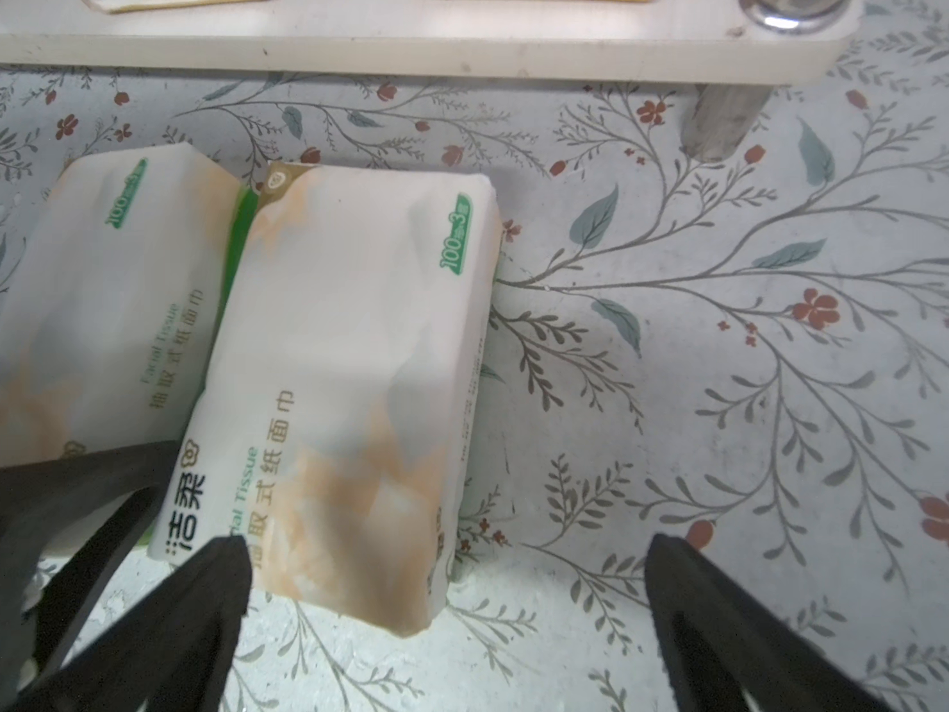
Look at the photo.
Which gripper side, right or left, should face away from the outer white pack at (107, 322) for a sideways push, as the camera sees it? right
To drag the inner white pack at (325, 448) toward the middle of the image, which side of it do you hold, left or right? right
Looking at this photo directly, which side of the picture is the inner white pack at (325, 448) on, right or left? left
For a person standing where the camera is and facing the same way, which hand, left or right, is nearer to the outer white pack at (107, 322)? left
